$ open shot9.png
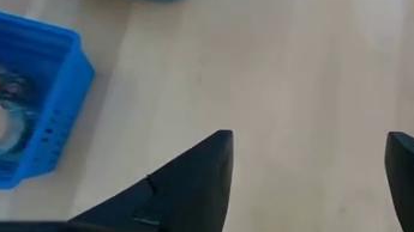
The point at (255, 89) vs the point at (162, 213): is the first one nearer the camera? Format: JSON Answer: {"estimate": false}
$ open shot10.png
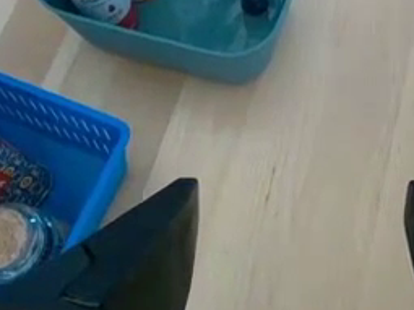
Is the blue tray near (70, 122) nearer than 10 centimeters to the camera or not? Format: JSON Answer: {"estimate": false}
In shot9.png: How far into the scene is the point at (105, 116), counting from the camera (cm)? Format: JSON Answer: {"estimate_cm": 33.4}
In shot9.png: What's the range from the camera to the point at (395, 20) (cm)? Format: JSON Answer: {"estimate_cm": 30.0}
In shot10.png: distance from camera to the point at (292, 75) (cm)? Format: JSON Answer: {"estimate_cm": 34.3}
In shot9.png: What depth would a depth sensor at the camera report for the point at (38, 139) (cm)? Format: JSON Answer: {"estimate_cm": 28.3}
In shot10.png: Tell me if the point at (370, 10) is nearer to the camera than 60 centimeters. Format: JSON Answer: {"estimate": true}
